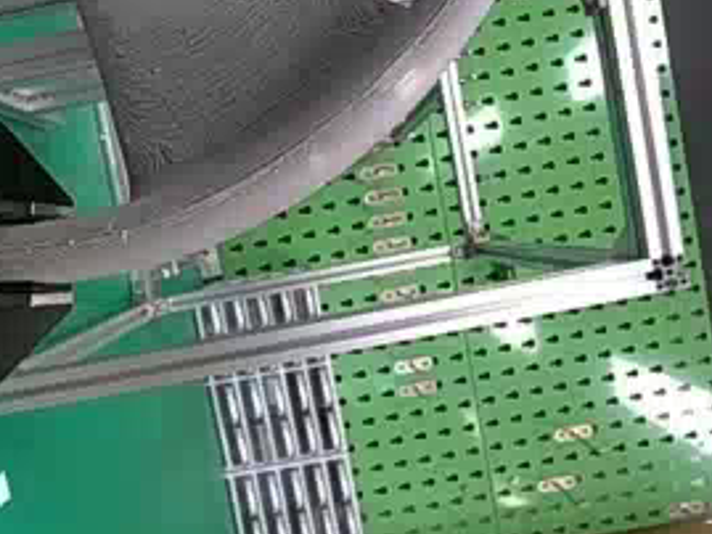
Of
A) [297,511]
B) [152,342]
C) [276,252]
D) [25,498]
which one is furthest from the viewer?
[276,252]

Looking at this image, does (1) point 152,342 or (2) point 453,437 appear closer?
(1) point 152,342

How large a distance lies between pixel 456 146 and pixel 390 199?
45.7cm

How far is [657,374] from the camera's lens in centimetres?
124.4

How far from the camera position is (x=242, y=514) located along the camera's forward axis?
1.021m

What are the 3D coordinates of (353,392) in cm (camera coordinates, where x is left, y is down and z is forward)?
(0.9, 25.9, 119.1)

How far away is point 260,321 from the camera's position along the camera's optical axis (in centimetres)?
100.3

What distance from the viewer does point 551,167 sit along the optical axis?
1191 mm

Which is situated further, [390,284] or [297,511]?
[390,284]

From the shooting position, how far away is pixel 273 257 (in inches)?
45.45

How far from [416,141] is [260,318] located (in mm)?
479

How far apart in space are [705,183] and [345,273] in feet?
3.168

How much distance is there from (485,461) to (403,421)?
0.191 meters

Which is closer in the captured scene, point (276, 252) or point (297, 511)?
point (297, 511)

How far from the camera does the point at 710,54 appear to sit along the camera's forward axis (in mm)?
1265

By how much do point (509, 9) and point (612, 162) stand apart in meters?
0.373

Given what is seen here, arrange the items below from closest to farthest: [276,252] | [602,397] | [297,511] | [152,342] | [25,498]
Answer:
[25,498] < [152,342] < [297,511] < [276,252] < [602,397]

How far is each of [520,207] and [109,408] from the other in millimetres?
893

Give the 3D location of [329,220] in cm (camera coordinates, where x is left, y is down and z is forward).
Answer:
(5.6, -9.4, 115.8)

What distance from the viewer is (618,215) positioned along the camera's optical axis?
1.208 meters

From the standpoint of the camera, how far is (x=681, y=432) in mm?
1257

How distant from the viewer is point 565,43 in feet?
3.855

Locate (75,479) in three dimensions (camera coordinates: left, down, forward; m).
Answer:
(0.235, 0.179, 0.461)
